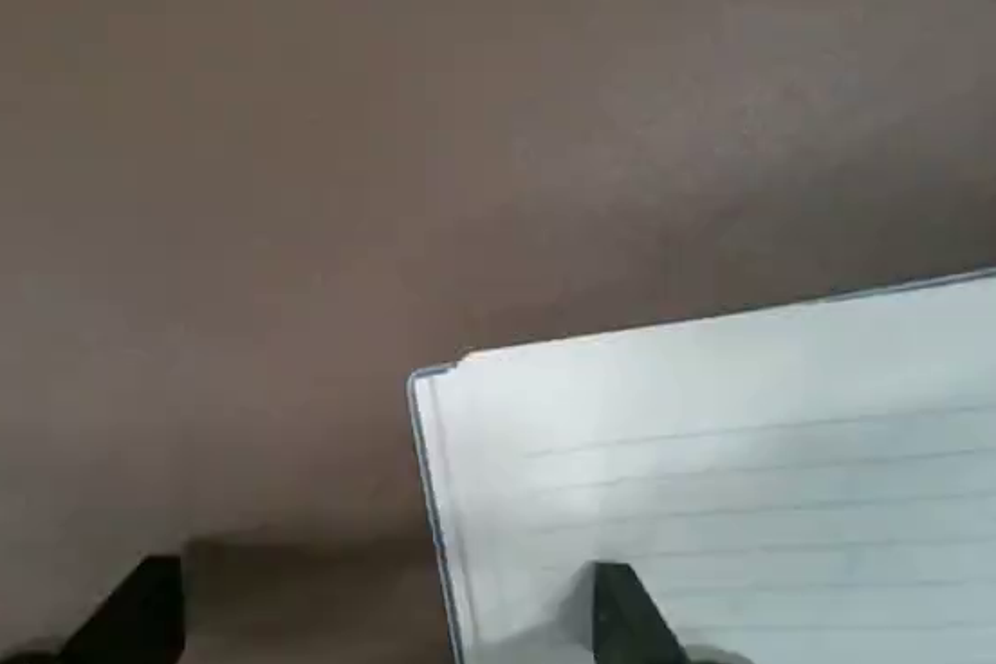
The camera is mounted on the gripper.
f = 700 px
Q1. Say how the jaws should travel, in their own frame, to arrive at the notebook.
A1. Should be 80 mm to the right, 28 mm up and 13 mm back.

